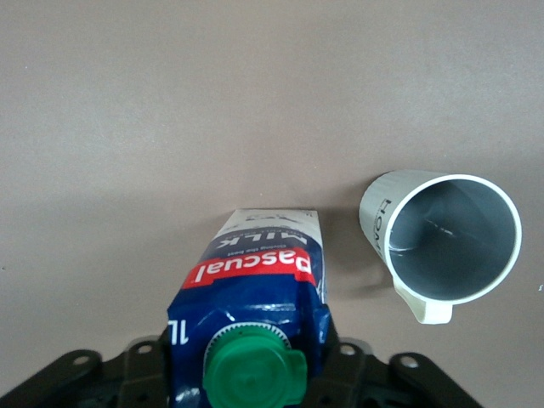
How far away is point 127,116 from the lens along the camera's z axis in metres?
0.29

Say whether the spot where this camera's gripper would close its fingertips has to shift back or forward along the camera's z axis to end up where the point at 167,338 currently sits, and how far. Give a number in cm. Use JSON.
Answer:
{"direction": "back", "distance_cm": 4.0}

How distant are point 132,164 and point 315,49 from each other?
0.627 feet

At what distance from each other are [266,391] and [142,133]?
0.25 meters

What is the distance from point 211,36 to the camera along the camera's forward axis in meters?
0.28

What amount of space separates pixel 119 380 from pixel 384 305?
0.848ft

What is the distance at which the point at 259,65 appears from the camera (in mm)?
280

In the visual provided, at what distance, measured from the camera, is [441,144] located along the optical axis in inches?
11.09

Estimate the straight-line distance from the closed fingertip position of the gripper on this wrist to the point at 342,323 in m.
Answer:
0.17

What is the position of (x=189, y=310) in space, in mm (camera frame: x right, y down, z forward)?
(-31, 38, 120)

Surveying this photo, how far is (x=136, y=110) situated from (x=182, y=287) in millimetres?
217

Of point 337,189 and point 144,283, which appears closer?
point 337,189

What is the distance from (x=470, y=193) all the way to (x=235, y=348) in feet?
0.64

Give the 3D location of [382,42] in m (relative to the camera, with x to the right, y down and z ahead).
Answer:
(0.090, -0.137, 0.271)

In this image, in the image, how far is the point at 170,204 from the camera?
0.30 metres

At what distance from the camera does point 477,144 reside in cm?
28.0

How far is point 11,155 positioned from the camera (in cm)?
30.6

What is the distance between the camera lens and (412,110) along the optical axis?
0.28m

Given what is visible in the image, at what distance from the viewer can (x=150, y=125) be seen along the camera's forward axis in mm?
294

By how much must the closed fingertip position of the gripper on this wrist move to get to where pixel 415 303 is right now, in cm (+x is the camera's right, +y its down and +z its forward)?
(11.4, 0.8, 7.7)

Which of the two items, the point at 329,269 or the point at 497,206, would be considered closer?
the point at 497,206

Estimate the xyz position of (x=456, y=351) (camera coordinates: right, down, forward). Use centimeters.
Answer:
(17.4, 13.8, 31.3)

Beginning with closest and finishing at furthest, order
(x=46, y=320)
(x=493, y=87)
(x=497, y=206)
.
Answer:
1. (x=497, y=206)
2. (x=493, y=87)
3. (x=46, y=320)

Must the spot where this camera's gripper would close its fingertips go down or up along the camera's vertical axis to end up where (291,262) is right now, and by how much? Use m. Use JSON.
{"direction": "up", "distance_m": 0.039}

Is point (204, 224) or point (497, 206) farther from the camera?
point (204, 224)

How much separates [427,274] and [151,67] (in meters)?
0.28

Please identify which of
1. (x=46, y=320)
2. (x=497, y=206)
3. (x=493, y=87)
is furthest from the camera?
(x=46, y=320)
